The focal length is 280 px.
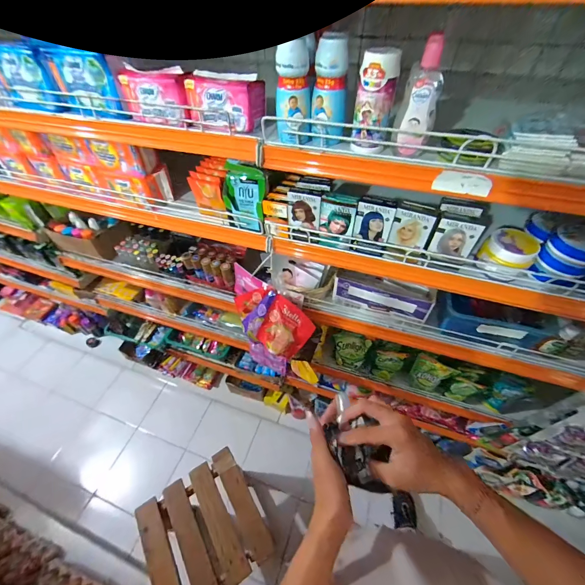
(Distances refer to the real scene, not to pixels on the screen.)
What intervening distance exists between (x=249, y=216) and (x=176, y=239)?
44.6 centimetres

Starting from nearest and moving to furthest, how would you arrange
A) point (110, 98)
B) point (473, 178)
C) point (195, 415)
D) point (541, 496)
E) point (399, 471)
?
point (399, 471) < point (473, 178) < point (110, 98) < point (541, 496) < point (195, 415)

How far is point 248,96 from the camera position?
0.437 m

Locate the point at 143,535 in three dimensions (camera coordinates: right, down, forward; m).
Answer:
(-0.468, 0.763, 0.878)

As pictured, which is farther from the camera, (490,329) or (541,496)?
(541,496)

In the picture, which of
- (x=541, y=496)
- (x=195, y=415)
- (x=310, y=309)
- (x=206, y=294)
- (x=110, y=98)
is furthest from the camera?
(x=195, y=415)

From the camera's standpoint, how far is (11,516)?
1113mm

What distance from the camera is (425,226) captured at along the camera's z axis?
1.575 feet

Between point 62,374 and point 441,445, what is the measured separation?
2.017 metres

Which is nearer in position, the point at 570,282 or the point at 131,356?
the point at 570,282

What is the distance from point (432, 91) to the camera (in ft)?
1.156

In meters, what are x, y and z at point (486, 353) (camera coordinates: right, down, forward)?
(0.444, 0.139, 0.638)

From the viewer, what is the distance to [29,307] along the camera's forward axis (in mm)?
1678

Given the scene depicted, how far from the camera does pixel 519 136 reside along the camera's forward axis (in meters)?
0.367

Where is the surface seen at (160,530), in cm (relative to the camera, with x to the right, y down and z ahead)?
(-41.9, 75.6, 88.6)

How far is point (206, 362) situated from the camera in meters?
1.323

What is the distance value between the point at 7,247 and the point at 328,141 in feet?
4.612

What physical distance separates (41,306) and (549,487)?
8.394ft

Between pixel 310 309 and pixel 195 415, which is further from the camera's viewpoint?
pixel 195 415

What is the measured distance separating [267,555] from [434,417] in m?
0.706

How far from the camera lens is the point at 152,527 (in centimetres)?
88.8

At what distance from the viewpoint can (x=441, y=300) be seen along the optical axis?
0.613m

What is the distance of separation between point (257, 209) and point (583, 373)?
74.7cm
